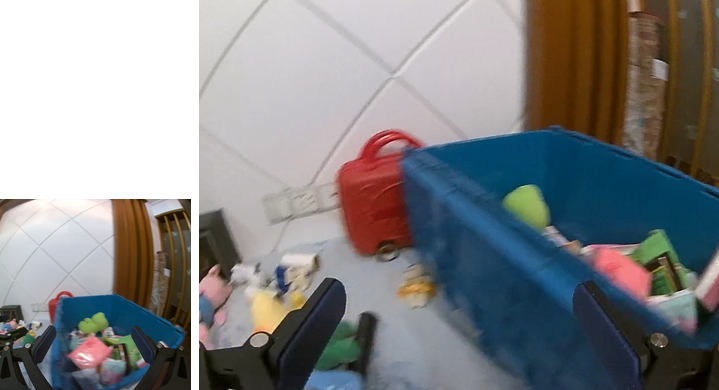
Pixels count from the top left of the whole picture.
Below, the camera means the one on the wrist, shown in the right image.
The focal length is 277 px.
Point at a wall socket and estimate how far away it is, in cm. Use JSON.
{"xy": [297, 201], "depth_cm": 65.8}
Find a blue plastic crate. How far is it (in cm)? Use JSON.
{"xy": [503, 280], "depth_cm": 27.2}
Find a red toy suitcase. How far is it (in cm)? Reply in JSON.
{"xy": [373, 199], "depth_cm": 60.0}
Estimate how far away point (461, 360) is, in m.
0.420
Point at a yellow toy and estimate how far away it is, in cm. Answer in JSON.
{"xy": [268, 309], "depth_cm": 32.3}
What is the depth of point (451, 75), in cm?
73.1
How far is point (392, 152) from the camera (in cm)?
68.1
